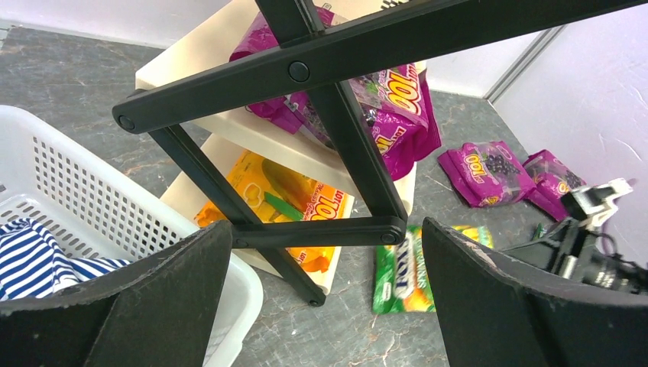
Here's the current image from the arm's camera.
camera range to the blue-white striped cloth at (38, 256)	12.1 inches
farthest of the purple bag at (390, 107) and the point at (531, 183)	the point at (531, 183)
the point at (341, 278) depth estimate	18.5 inches
